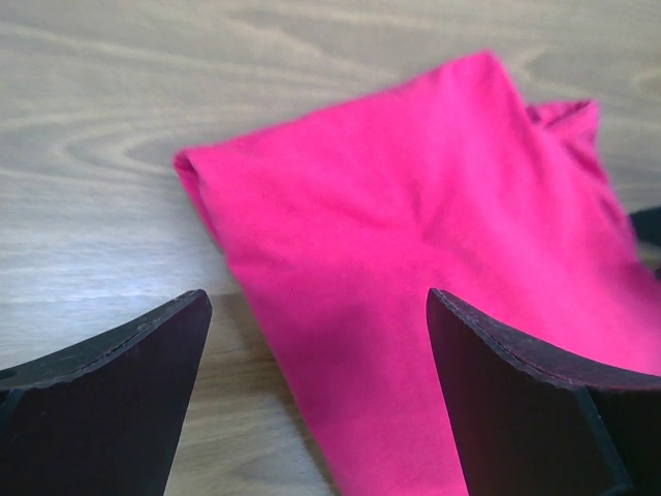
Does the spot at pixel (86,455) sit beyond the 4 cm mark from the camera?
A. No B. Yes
B
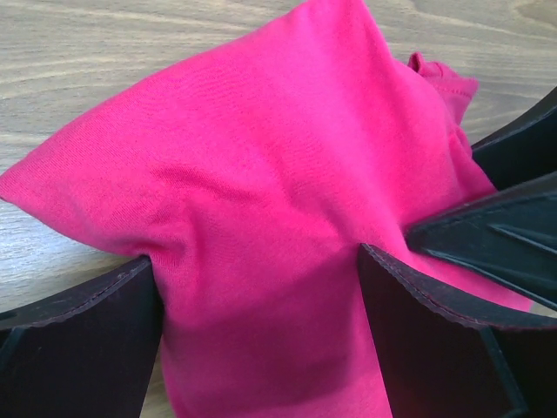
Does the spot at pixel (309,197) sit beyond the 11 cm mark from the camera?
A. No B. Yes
B
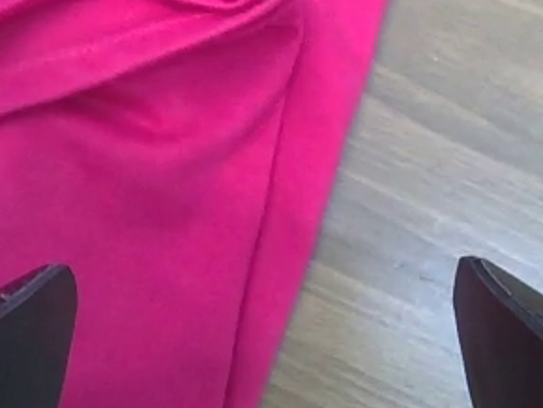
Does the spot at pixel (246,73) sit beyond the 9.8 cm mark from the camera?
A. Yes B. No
A
